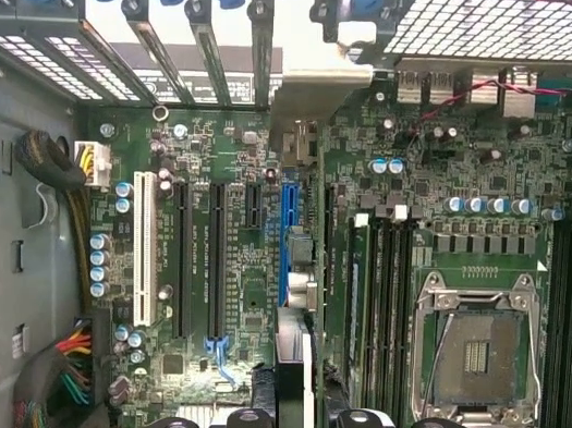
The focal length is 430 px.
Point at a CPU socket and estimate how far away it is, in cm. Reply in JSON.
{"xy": [475, 338], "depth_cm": 25.7}
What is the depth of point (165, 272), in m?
0.25
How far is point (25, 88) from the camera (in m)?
0.19
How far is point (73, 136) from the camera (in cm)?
24.0
